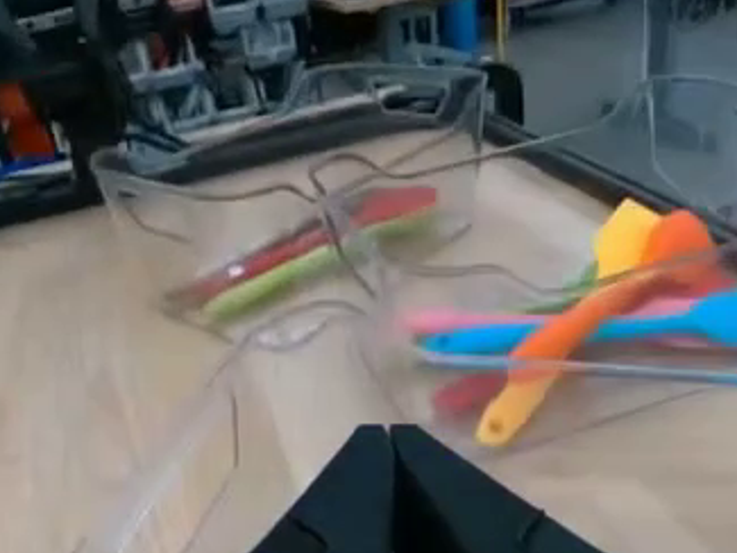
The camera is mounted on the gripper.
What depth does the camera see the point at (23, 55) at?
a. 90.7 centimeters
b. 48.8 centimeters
b
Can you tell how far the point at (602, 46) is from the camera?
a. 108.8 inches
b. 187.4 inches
b
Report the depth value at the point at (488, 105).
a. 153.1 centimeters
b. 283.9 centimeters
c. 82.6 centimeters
c
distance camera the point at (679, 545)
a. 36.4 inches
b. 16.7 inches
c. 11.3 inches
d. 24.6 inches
c
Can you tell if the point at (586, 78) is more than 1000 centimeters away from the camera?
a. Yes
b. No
b
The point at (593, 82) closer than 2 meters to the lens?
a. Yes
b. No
b
